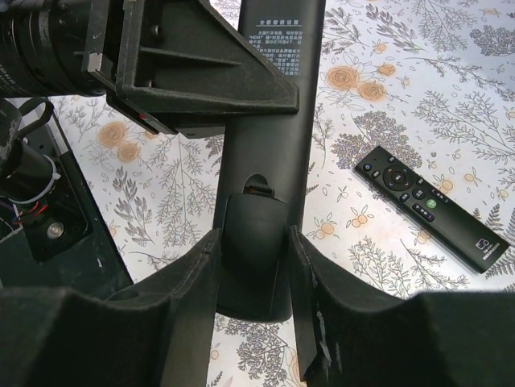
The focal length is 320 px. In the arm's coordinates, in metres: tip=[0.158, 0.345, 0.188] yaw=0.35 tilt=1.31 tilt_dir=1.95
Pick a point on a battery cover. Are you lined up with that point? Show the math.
Battery cover: pixel (253, 250)
Where the gripper would land if it went straight down: (254, 237)
Offset right in the picture ≈ 0.000 m
Offset up in the picture ≈ -0.006 m
Picture right, in the arm's axes = (cos(yaw), sin(yaw)) = (cos(0.35), sin(0.35)) = (0.939, 0.343)
Picture up, in the arm's axes = (-sin(yaw), cos(yaw)) = (-0.343, 0.939)
Move = offset right × picture right + offset up × picture up = 0.000 × (0.939, 0.343) + (-0.006) × (-0.343, 0.939) = (0.002, -0.006) m
New position = tip + move = (0.158, 0.345) + (0.002, -0.006) = (0.160, 0.339) m
Length of the move = √(0.002² + (-0.006)²) = 0.006 m
Lined up (within 0.02 m)? 0.006 < 0.02, so yes
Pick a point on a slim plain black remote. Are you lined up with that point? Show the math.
Slim plain black remote: pixel (434, 206)
Where the gripper would land if it went straight down: (254, 237)
Offset right in the picture ≈ 0.150 m
Offset up in the picture ≈ 0.074 m
Picture right, in the arm's axes = (cos(yaw), sin(yaw)) = (cos(0.35), sin(0.35)) = (0.939, 0.343)
Picture up, in the arm's axes = (-sin(yaw), cos(yaw)) = (-0.343, 0.939)
Move = offset right × picture right + offset up × picture up = 0.150 × (0.939, 0.343) + 0.074 × (-0.343, 0.939) = (0.115, 0.121) m
New position = tip + move = (0.158, 0.345) + (0.115, 0.121) = (0.273, 0.466) m
Length of the move = √(0.115² + 0.121²) = 0.167 m
Lined up (within 0.02 m)? 0.167 ≥ 0.02, so no
